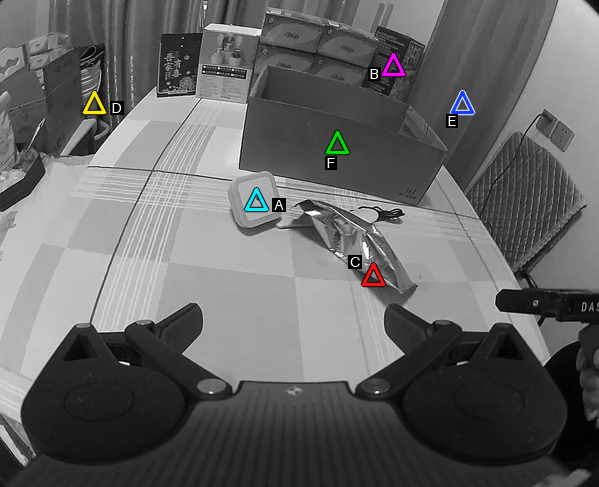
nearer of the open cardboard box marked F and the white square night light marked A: the white square night light
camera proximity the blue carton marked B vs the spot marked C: the spot marked C
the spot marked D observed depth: 111 cm
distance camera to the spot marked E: 78 cm
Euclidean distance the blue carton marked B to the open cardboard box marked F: 36 cm
